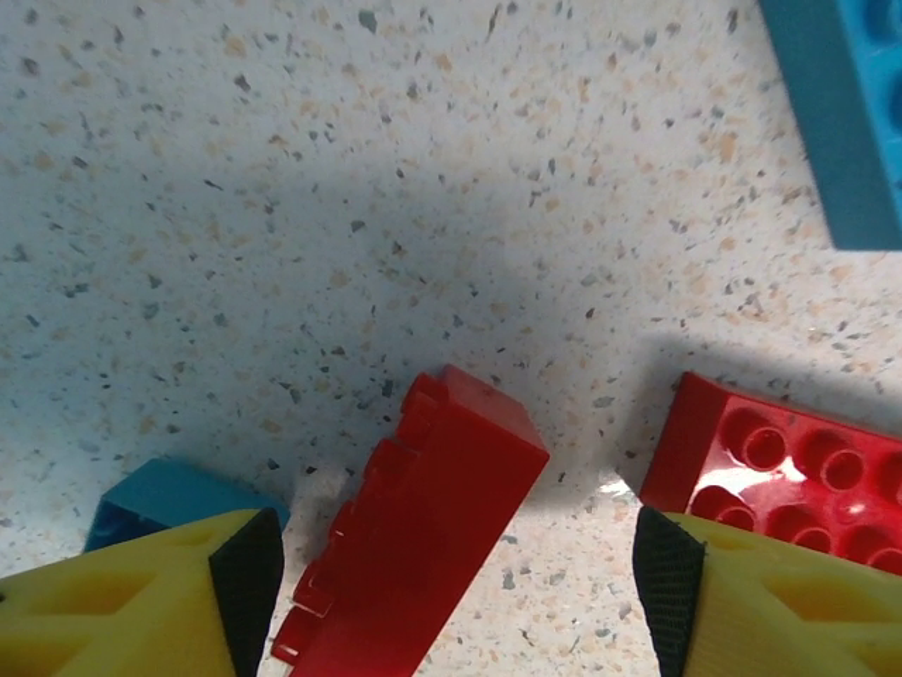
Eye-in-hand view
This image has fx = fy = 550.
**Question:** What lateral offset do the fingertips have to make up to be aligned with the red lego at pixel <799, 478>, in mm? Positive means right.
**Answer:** 66

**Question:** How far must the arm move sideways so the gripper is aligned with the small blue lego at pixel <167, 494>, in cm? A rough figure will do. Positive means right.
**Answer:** -6

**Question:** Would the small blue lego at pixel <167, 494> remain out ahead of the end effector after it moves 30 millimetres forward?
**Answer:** No.

